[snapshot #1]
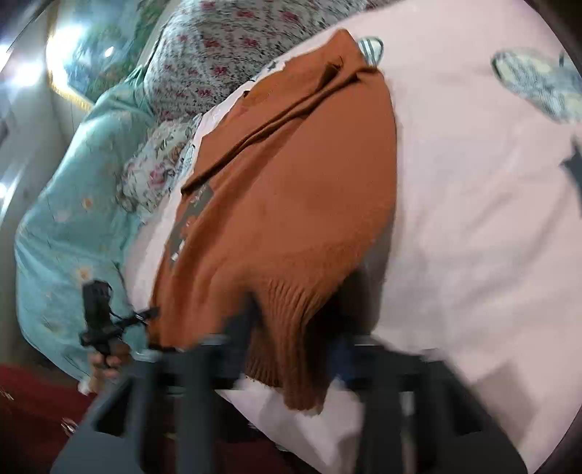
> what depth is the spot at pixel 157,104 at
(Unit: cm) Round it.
Approx. 68 cm.
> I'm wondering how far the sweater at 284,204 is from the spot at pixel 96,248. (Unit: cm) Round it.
Approx. 81 cm.
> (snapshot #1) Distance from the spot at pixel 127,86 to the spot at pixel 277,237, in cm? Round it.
Approx. 108 cm.
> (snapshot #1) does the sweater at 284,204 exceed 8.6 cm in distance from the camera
Yes.
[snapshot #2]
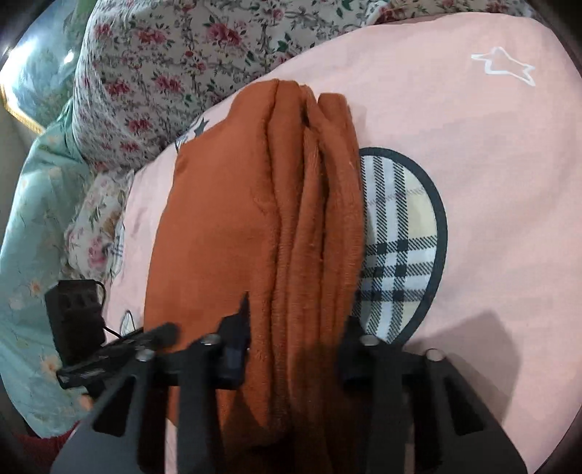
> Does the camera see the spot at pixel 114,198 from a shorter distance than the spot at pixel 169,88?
No.
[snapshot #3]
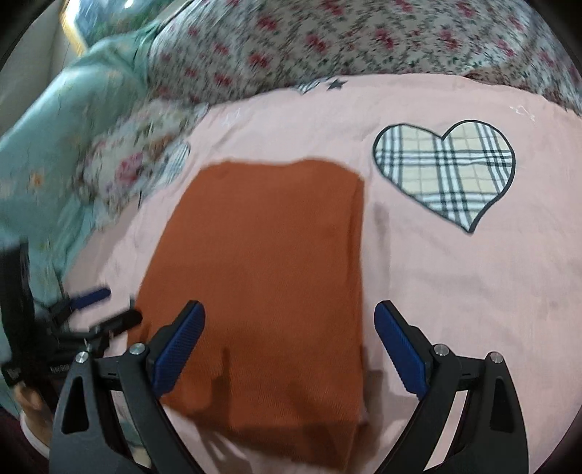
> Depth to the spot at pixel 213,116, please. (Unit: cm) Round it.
Approx. 49 cm.
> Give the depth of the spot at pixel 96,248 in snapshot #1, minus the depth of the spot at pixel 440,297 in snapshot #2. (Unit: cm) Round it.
52 cm.
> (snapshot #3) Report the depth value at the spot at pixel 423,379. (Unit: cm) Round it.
Approx. 6 cm.
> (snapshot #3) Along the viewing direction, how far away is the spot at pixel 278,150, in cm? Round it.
Approx. 34 cm.
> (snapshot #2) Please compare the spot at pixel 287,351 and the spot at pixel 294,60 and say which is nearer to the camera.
The spot at pixel 287,351.
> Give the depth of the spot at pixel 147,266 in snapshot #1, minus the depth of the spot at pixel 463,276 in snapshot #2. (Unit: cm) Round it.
42 cm.
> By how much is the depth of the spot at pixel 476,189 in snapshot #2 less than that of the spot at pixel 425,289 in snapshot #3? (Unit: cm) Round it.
7 cm.
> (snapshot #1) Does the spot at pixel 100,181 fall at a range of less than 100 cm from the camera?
Yes.
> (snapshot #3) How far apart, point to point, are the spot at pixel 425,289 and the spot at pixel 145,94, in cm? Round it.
Approx. 88 cm.
